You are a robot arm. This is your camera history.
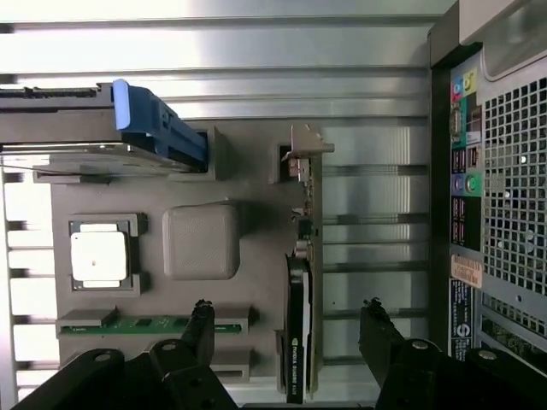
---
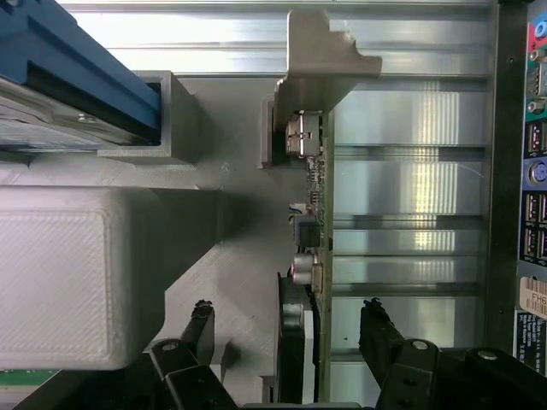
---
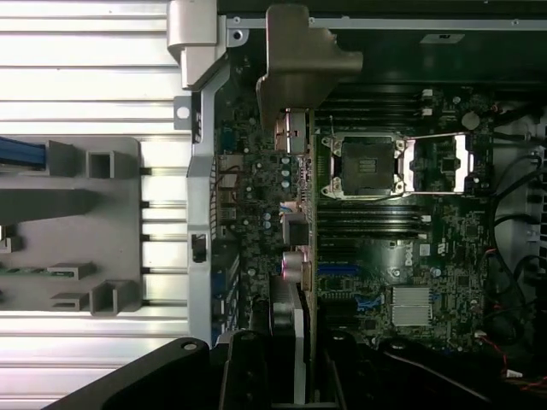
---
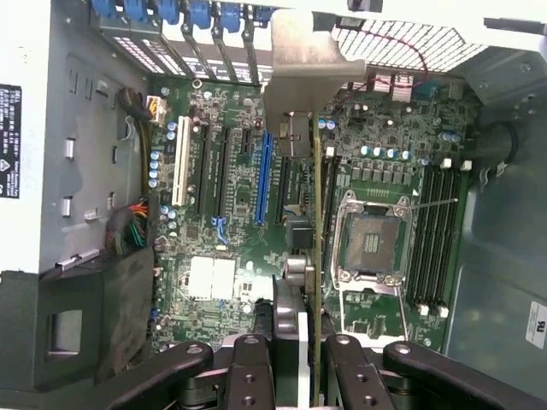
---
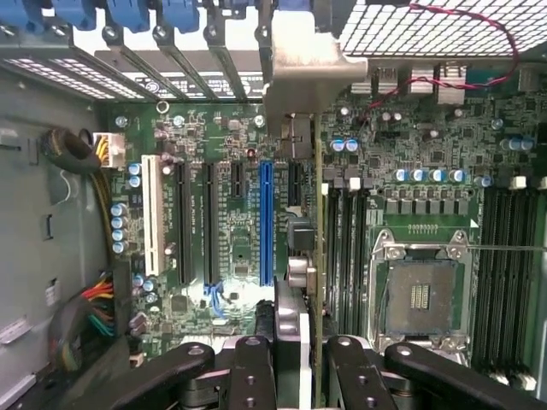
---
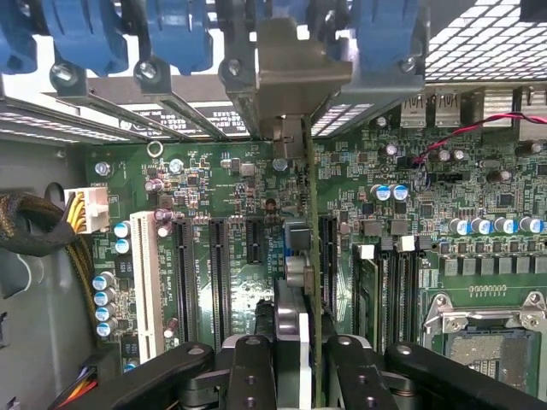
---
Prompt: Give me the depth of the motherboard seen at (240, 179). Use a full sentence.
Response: The motherboard seen at (240, 179) has a depth from the camera of 19.0 centimetres.

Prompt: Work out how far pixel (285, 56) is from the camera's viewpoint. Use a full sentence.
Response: The range from the camera to pixel (285, 56) is 7.7 centimetres.

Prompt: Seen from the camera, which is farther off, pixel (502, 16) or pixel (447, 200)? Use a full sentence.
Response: Depth comparison of pixel (502, 16) and pixel (447, 200): the farther is pixel (447, 200).

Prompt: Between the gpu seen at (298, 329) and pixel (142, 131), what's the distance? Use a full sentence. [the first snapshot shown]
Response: Pixel (142, 131) lies at a distance from the gpu seen at (298, 329) of about 14.2 centimetres.

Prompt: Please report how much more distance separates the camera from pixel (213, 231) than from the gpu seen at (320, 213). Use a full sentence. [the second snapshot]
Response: The range offset of pixel (213, 231) beyond the gpu seen at (320, 213) is 5.7 centimetres.

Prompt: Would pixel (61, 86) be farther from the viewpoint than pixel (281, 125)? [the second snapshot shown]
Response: No.

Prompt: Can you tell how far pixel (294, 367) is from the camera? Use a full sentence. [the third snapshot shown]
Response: Along the camera's viewing axis, pixel (294, 367) is 11.4 centimetres out.

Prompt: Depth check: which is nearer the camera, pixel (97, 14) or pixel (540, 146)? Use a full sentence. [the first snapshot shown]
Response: For pixel (97, 14) versus pixel (540, 146), closer to the camera is pixel (540, 146).

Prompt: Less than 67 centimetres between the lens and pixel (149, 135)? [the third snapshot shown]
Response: Yes.

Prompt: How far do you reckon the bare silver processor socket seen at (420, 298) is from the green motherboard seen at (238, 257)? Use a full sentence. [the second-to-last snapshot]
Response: The vector from the bare silver processor socket seen at (420, 298) to the green motherboard seen at (238, 257) has a length of 14.0 centimetres.

